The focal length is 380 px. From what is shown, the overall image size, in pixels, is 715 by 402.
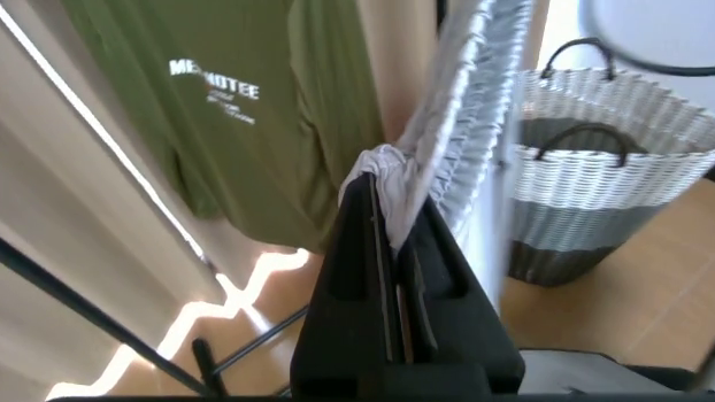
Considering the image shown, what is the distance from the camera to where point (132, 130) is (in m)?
0.652

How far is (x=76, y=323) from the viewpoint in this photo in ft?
2.647

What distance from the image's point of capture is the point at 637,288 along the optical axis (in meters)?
0.954

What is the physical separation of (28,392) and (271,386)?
0.547 meters

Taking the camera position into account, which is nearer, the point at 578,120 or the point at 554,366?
the point at 554,366

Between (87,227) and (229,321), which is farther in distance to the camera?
(229,321)

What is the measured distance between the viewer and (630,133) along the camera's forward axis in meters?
0.885

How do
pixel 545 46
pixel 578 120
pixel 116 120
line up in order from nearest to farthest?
pixel 116 120 < pixel 578 120 < pixel 545 46

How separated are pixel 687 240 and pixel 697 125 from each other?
0.393 meters

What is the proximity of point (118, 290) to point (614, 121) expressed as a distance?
1.219 metres

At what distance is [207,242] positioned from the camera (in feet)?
2.929

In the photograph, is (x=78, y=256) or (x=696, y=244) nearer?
(x=78, y=256)

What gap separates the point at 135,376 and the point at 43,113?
0.732 meters

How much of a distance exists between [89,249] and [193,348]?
0.403m

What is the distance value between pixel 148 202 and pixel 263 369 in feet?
1.660

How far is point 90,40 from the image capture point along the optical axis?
55.0cm

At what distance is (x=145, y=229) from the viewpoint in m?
0.772

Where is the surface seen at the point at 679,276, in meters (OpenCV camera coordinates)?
(0.834, 0.195, 0.960)

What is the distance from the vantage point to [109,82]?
0.591 meters

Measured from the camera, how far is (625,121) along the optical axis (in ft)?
2.881

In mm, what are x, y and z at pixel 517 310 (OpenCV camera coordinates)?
(414, 284, 965)

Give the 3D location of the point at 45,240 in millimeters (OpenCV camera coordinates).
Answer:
(-582, 74, 683)

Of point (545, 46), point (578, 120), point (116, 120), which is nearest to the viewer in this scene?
point (116, 120)
